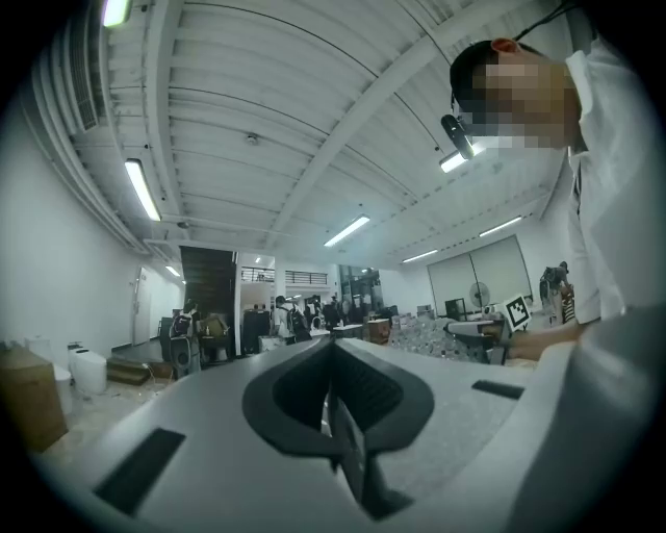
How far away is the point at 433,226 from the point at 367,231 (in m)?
1.68

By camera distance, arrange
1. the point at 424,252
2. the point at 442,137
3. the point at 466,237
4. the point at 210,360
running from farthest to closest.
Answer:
the point at 424,252 → the point at 466,237 → the point at 210,360 → the point at 442,137

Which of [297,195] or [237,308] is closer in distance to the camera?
[297,195]

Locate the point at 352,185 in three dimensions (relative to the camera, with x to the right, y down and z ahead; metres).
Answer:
(0.262, -1.117, 2.144)

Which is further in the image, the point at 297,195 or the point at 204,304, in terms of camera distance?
the point at 204,304

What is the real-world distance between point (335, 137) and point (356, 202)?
4.321ft

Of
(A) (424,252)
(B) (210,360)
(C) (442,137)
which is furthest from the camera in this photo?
(A) (424,252)

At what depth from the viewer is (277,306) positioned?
2879 millimetres

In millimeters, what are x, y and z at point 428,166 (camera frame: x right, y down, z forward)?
(1279, -1317, 1758)

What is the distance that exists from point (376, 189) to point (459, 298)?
5322 mm

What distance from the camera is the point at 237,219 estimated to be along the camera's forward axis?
2579 mm

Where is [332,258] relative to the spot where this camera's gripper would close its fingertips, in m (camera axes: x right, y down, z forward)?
(-0.059, -0.169, 4.536)

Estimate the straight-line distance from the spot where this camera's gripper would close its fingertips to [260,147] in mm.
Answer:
1988

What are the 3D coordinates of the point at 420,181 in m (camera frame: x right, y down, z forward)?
(1.313, -1.228, 2.054)

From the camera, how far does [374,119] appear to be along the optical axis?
3.942 feet

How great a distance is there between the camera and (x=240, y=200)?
2.13m

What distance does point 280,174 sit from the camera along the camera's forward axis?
1800 millimetres

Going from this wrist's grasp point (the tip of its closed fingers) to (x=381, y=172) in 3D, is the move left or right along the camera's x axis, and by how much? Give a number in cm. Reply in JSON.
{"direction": "right", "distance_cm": 62.5}

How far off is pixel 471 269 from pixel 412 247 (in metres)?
2.54

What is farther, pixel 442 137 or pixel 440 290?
pixel 440 290

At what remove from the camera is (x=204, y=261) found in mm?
3242

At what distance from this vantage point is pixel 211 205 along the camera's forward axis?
2.09 meters

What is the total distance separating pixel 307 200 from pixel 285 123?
126.1 cm

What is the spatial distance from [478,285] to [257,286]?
291.72 inches

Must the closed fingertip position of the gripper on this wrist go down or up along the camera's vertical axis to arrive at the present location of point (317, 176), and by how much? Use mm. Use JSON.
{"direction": "up", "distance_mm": 1056}

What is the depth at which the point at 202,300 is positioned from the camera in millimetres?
3313

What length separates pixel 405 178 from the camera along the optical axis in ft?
6.59
